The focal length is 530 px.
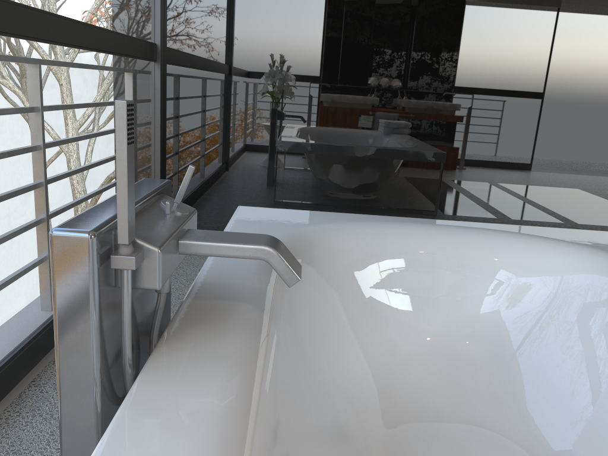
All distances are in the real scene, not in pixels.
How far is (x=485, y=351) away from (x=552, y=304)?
24 cm

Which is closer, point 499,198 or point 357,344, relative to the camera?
point 357,344

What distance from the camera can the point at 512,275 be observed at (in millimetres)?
1629

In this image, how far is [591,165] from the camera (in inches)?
116

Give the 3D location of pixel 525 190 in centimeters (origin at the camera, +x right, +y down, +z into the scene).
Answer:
(126, -18, 299)

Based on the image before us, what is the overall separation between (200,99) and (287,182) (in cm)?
66

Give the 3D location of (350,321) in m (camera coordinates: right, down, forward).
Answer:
(0.14, 0.29, 1.56)

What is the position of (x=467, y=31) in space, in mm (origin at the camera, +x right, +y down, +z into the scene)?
(863, -1010, 2777)

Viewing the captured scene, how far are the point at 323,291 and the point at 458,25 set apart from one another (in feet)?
6.30

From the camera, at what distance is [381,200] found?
9.86 feet

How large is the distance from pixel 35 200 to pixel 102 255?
3.84m

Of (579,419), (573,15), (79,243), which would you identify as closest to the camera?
(79,243)

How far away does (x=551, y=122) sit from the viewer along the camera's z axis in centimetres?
289

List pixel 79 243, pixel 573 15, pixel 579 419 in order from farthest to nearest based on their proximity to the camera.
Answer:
pixel 573 15
pixel 579 419
pixel 79 243

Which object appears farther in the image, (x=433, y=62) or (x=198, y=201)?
(x=198, y=201)

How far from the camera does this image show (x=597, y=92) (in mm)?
2849

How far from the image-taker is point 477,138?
291 cm

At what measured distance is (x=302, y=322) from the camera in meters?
1.34

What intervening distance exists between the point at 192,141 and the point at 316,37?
88cm

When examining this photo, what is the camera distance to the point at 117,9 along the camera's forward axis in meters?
5.24

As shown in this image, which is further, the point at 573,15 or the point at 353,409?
the point at 573,15

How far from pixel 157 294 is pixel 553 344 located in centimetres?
115

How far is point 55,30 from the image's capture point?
165 cm
